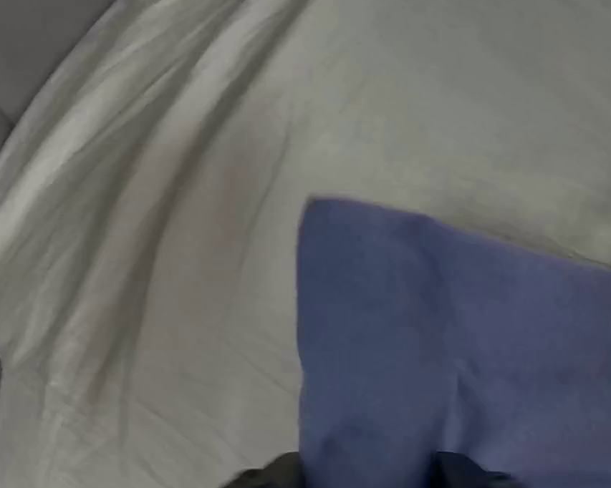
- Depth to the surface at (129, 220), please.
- 22.0 cm
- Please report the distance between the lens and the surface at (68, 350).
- 19.5 cm
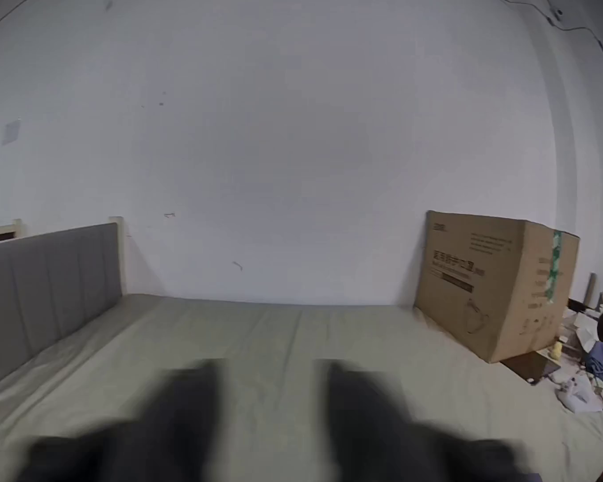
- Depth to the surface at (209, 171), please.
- 105.6 cm
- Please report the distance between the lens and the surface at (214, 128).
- 103.1 cm
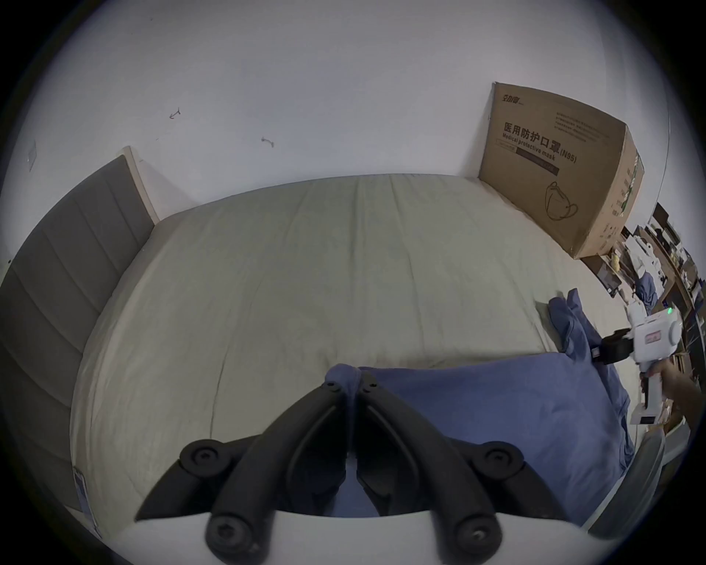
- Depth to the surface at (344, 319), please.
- 30.0 cm
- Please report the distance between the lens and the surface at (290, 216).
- 51.3 cm
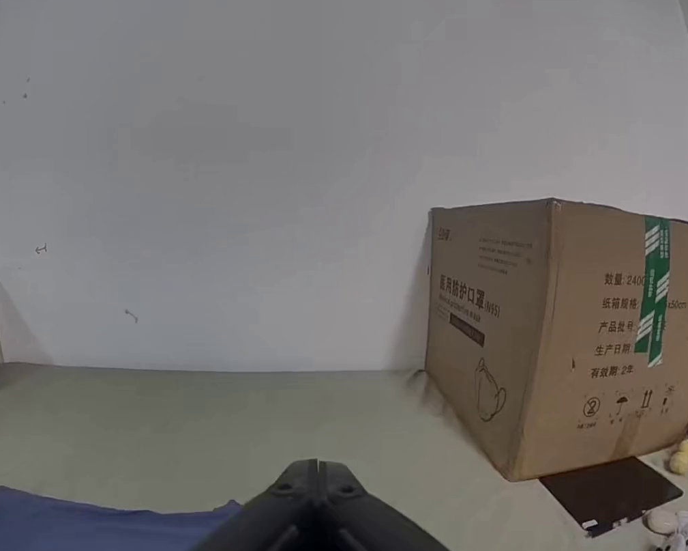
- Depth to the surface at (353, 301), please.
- 116.2 cm
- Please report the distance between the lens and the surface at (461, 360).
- 90.2 cm
